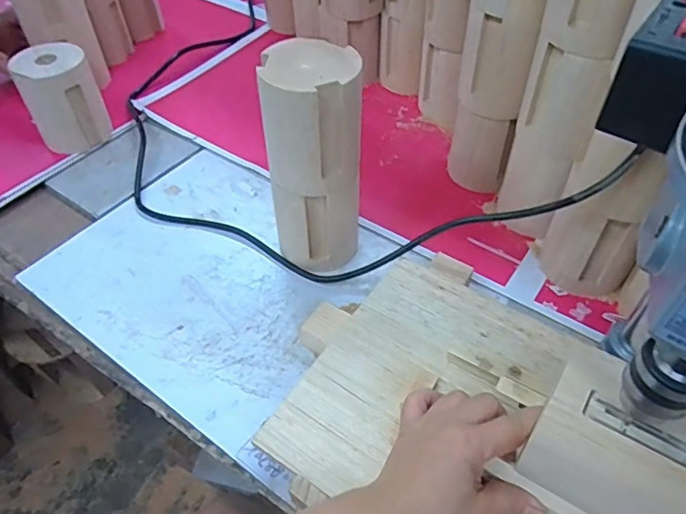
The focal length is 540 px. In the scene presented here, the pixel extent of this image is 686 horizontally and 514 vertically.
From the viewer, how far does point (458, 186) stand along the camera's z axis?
603 mm

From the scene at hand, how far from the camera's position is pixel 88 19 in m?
0.709

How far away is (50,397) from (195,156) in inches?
32.92

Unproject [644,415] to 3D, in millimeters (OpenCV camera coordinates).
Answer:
(156, 82, 277)

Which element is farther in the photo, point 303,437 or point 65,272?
point 65,272

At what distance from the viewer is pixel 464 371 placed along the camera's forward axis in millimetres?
412

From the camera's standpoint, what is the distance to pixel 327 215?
470 mm

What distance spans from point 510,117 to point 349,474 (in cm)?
35.6

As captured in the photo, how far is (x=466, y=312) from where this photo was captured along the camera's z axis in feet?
1.482

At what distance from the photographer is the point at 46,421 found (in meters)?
1.171

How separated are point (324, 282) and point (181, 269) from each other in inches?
5.64

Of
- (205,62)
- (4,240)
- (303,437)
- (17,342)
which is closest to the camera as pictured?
(303,437)

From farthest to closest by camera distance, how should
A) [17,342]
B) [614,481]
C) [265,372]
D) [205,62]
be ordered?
[17,342]
[205,62]
[265,372]
[614,481]

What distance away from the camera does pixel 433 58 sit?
642mm

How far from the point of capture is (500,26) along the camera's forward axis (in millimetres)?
463

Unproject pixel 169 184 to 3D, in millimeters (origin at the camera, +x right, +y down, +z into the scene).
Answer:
(-199, -83, 615)

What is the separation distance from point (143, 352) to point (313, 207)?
7.66 inches

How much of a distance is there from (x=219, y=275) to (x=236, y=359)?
97mm

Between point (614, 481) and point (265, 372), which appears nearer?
point (614, 481)

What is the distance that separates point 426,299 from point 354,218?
0.349 ft

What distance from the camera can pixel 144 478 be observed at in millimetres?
1071

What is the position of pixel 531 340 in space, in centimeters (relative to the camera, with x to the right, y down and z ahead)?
(15.2, 6.7, 43.3)

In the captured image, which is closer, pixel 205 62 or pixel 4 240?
pixel 4 240
